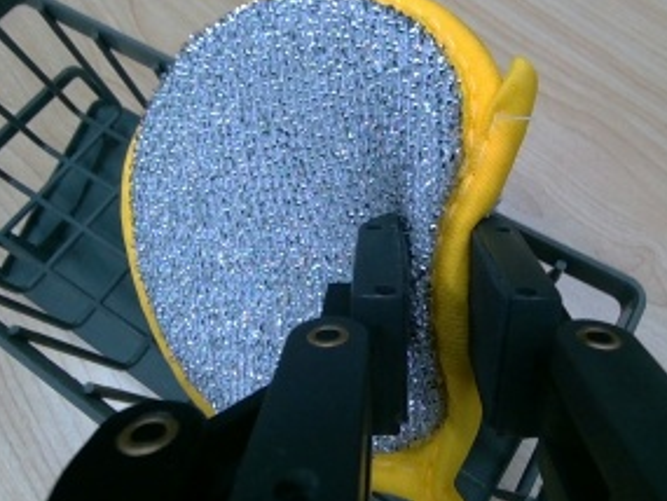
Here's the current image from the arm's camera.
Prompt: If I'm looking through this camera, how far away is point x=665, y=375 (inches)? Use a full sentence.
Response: The range from the camera to point x=665, y=375 is 2.3 in.

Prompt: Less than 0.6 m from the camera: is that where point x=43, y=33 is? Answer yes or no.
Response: Yes

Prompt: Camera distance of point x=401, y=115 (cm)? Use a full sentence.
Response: The estimated depth of point x=401, y=115 from the camera is 9.8 cm.

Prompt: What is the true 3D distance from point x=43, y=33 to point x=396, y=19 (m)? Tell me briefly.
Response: Straight-line distance, point x=43, y=33 to point x=396, y=19: 0.305 m.

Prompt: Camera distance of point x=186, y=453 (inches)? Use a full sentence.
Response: Looking through the camera, point x=186, y=453 is about 2.3 in away.

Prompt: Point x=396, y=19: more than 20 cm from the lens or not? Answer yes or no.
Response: No

